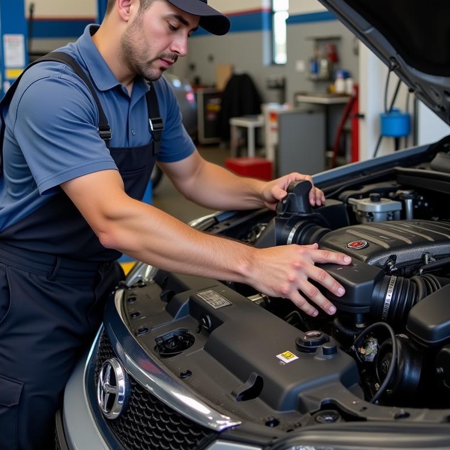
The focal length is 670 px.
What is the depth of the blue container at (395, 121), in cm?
427.0
